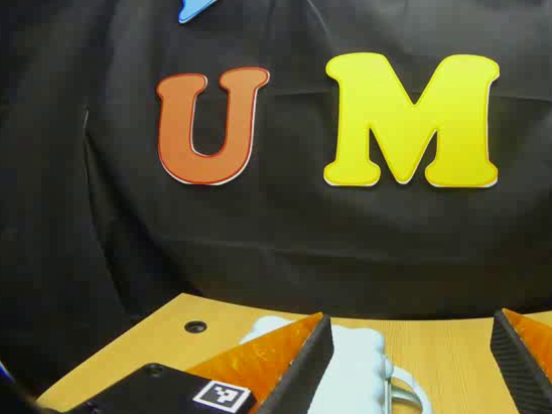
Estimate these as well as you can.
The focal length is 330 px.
pixel (241, 198) z-depth - 730 millimeters.
real distance pixel (285, 70) to pixel (248, 283) - 553 millimeters.
pixel (343, 294) depth value - 686 millimeters.
nearer of pixel (248, 283) and pixel (541, 266) - Pixel (541, 266).
depth at pixel (285, 70) - 652 millimeters.
pixel (181, 209) z-depth - 795 millimeters.
pixel (342, 161) depth from viewpoint - 622 millimeters.
3D dist pixel (181, 209) to pixel (343, 294) - 449 millimeters.
